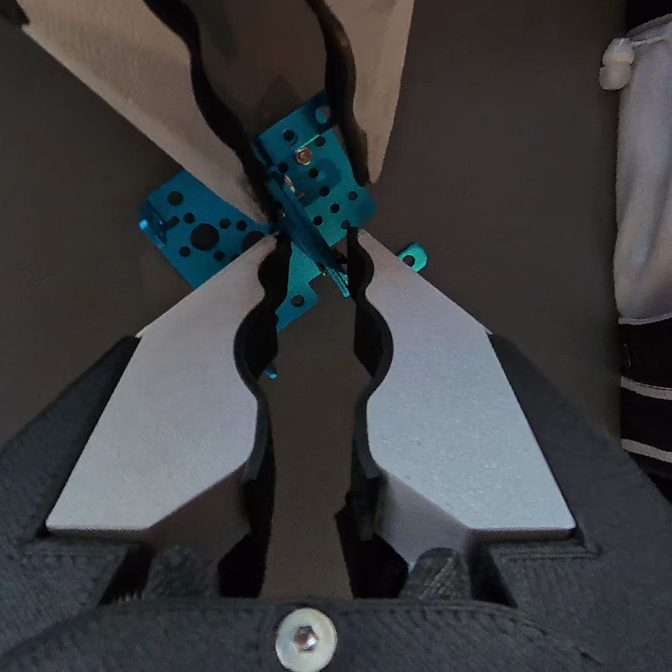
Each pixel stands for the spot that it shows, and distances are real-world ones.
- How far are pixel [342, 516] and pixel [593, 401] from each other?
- Estimated: 145 mm.
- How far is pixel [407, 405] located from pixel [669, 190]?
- I'd say 185 mm.
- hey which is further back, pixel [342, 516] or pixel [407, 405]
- Pixel [342, 516] lies farther out.
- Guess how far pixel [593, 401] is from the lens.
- Its depth is about 264 mm.
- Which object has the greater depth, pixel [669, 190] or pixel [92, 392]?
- Pixel [669, 190] is farther.
